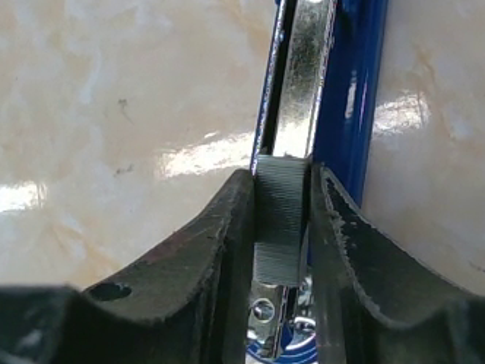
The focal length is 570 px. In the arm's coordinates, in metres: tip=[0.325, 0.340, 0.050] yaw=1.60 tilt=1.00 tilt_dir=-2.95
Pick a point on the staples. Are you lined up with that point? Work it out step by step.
Staples: pixel (279, 239)
Where the gripper would land if lowered straight down: (283, 182)
Gap right in the image ≈ -0.001 m
Gap up in the image ≈ -0.015 m
Image right, in the arm's axes = (cos(yaw), sin(yaw)) = (cos(1.60), sin(1.60)) = (-0.029, 1.000)
Image up, in the arm's axes = (-sin(yaw), cos(yaw)) = (-1.000, -0.029)
Move = gap right · image right + gap up · image up = -0.001 · (-0.029, 1.000) + (-0.015) · (-1.000, -0.029) = (0.015, -0.001) m
New position = tip + move = (0.325, 0.340) + (0.015, -0.001) = (0.340, 0.339) m
Length of the move = √(0.015² + (-0.001)²) = 0.015 m
Lined up (within 0.02 m)? 0.015 < 0.02, so yes
